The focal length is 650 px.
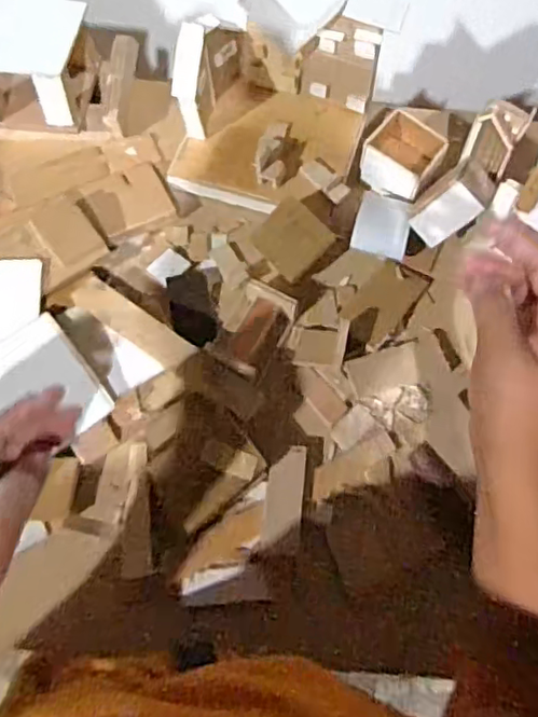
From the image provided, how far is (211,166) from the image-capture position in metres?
0.64

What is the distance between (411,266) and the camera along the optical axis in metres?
0.60

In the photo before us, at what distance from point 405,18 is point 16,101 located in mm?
632

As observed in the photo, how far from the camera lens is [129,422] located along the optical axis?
1.905 feet

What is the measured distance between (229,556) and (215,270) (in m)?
0.24

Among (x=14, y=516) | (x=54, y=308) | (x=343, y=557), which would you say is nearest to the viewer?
(x=14, y=516)

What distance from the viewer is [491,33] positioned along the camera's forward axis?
927mm

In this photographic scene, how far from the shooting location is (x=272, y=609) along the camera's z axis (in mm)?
528

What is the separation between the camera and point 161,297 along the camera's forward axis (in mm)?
603

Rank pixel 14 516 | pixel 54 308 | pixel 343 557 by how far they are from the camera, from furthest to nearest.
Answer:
pixel 54 308, pixel 343 557, pixel 14 516

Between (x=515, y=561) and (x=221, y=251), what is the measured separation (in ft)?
1.23

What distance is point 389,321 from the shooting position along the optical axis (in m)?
0.59

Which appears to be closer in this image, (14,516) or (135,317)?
(14,516)

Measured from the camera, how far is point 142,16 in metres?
0.96

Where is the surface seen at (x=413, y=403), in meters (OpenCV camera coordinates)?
(0.129, 0.034, 0.578)

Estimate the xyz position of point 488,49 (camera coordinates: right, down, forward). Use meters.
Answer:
(0.360, -0.504, 0.941)

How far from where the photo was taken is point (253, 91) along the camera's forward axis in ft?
2.18

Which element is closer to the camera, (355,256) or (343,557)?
(343,557)

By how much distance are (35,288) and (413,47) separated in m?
0.73

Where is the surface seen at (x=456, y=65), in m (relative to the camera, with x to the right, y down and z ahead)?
(0.310, -0.484, 0.964)

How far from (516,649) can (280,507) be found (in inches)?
7.55

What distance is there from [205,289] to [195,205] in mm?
97
